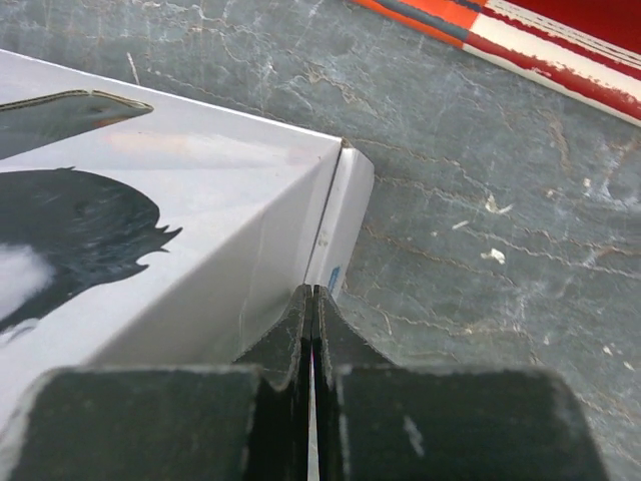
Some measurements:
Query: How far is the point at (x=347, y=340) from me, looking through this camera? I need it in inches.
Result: Its depth is about 3.7 inches.
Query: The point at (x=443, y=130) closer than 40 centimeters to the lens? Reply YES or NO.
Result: YES
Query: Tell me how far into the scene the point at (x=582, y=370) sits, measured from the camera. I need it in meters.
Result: It's about 0.183 meters away.
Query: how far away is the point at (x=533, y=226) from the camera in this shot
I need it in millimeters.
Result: It's roughly 187 millimeters from the lens.
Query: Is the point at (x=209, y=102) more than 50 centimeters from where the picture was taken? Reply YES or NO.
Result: NO
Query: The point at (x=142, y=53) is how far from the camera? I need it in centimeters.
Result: Roughly 25.0 centimeters from the viewpoint.
